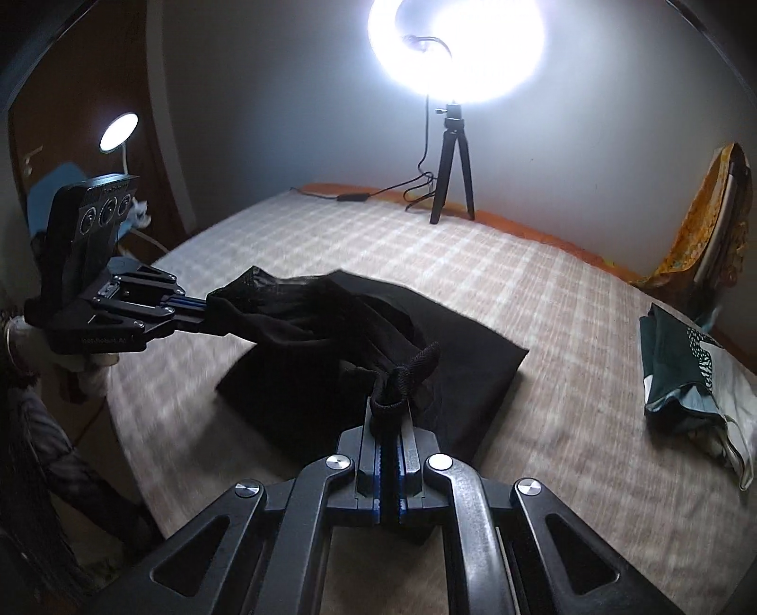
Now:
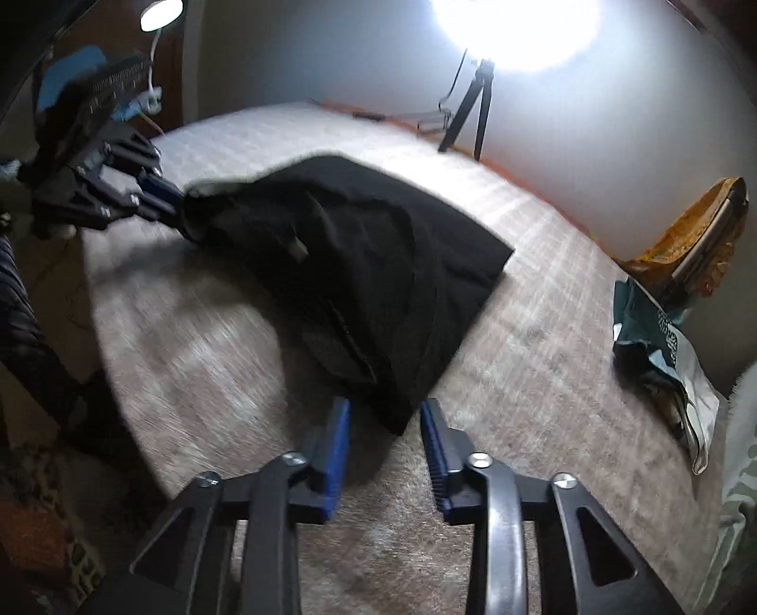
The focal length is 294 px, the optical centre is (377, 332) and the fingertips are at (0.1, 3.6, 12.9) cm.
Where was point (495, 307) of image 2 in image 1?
[515, 425]
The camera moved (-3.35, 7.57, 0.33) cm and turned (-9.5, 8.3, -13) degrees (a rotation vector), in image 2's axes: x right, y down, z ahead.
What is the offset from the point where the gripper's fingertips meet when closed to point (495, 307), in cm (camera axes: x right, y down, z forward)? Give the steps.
Same point in image 1: (515, 425)
Lens distortion: too large to triangulate
Depth by eye: about 22.2 cm
Right of the camera: about 9.5 cm
Down from the camera: about -2.0 cm
Offset = (right, down, depth) - fingertips = (9.5, -2.0, 22.2) - (0.1, 3.6, 12.9) = (9.4, -5.6, 9.3) cm
Would the fingertips close on that exact spot? no
